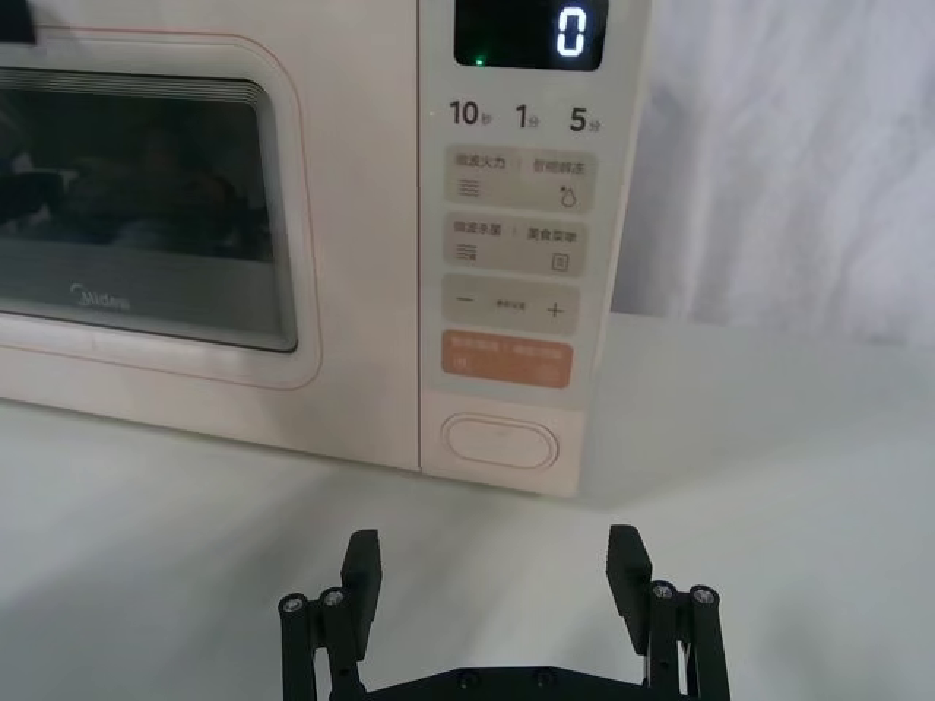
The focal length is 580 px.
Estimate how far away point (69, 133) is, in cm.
25.9
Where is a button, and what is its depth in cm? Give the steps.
Location: (478, 438)
Endpoints: (443, 433), (557, 450)
Apparent size = √((557 − 443)² + (450 − 433)²) = 115 px
Actual size ≈ 5.6 cm
Depth = focal length × actual size / apparent size = 580 × 5.6 / 115 = 28.2 cm
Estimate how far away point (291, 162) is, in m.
0.241
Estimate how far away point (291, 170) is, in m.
0.243
